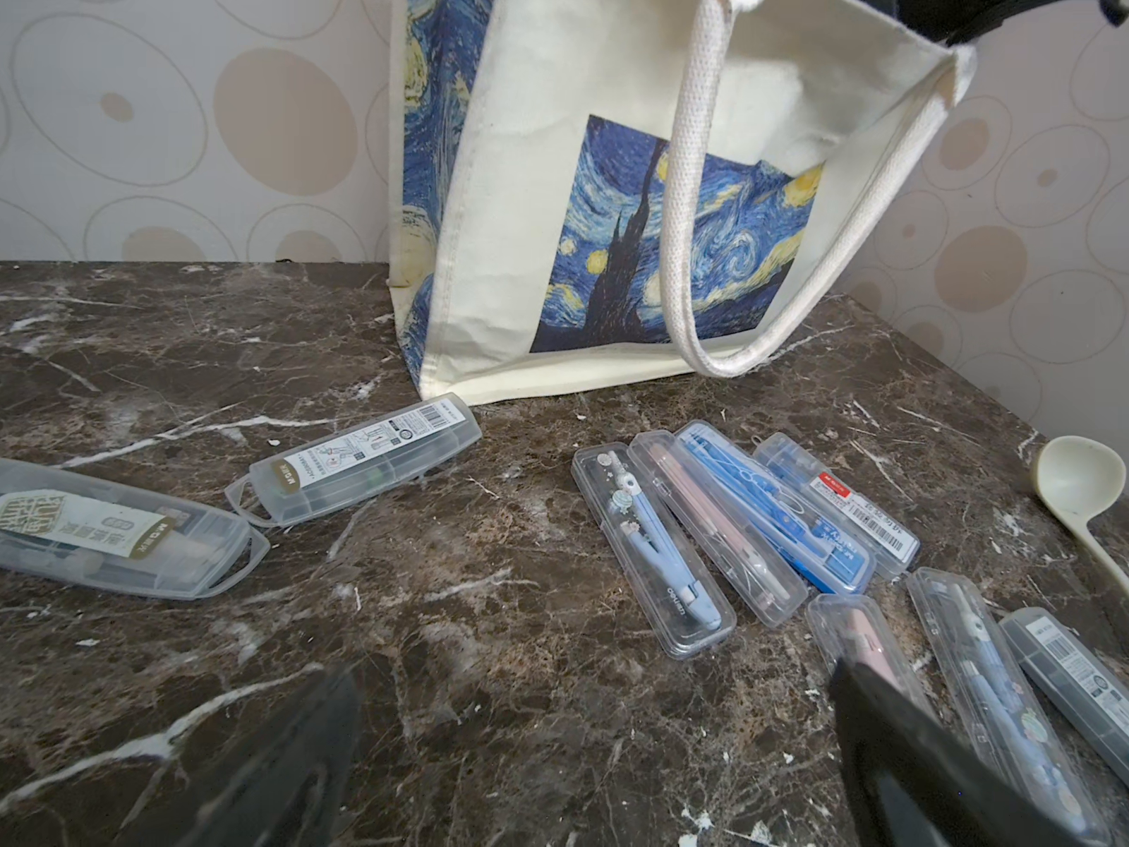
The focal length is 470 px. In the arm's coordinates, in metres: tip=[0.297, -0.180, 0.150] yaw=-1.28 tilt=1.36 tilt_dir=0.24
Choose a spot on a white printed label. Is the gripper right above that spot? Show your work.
White printed label: at (384, 436)
Where the gripper would land: below the picture
Error right in the picture ≈ -0.104 m
Error up in the picture ≈ 0.180 m
Picture right, in the arm's axes = (cos(yaw), sin(yaw)) = (cos(-1.28), sin(-1.28)) = (0.287, -0.958)
Picture up, in the arm's axes = (-sin(yaw), cos(yaw)) = (0.958, 0.287)
Move = error right · picture right + error up · picture up = -0.104 · (0.287, -0.958) + 0.180 · (0.958, 0.287) = (0.143, 0.151) m
Goal = tip + move = (0.297, -0.180) + (0.143, 0.151) = (0.440, -0.029) m
Distance to move = √(0.143² + 0.151²) = 0.208 m
Lined up (within 0.02 m)? 0.208 ≥ 0.02, so no
